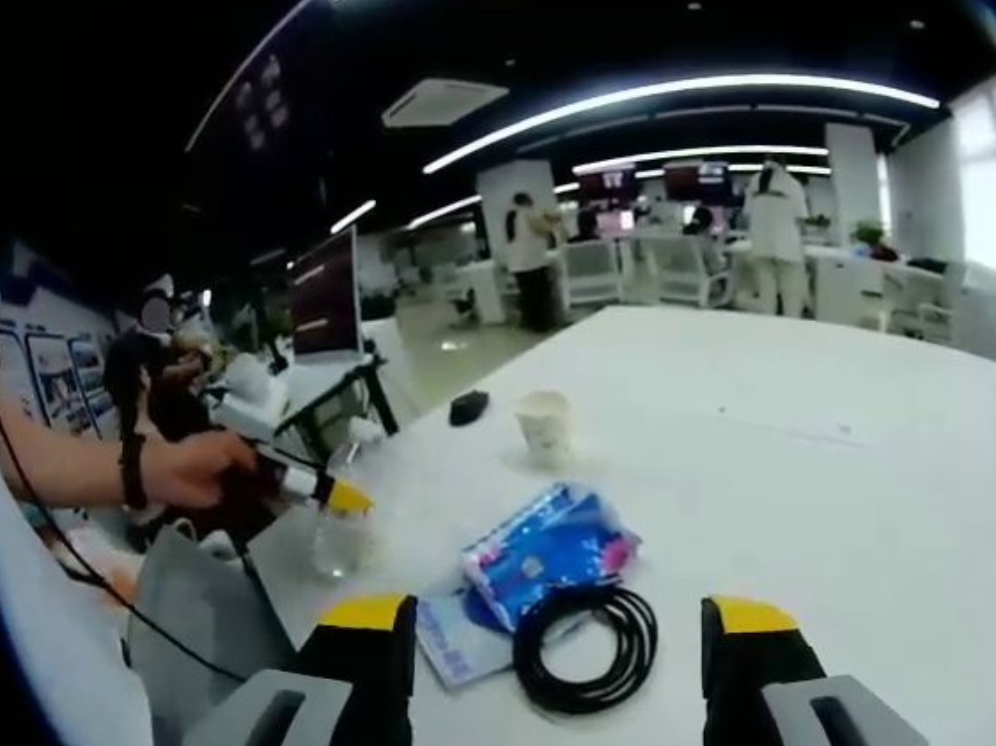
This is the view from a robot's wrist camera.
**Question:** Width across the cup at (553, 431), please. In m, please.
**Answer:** It measures about 0.060 m.

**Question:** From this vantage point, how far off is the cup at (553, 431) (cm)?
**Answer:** Roughly 46.1 cm.

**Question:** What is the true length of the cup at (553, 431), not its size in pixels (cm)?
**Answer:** I'd say 10.1 cm.

